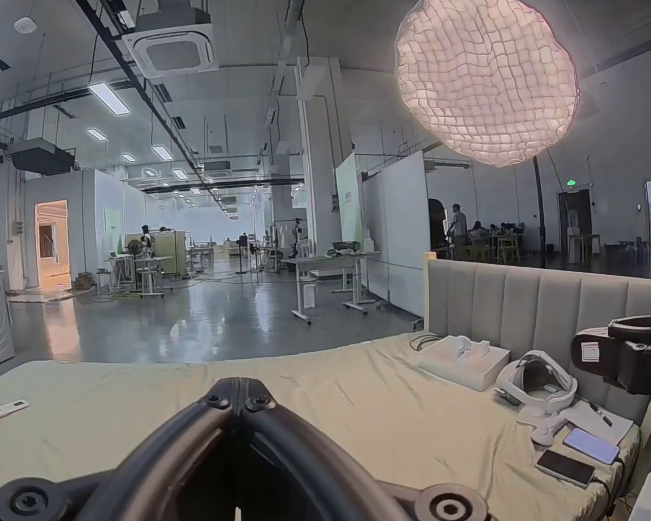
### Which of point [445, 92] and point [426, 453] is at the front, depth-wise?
point [426, 453]

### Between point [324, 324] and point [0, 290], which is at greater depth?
point [324, 324]

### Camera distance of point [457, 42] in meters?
0.98

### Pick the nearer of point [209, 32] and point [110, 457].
point [110, 457]

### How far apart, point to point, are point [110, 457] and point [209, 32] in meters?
3.67

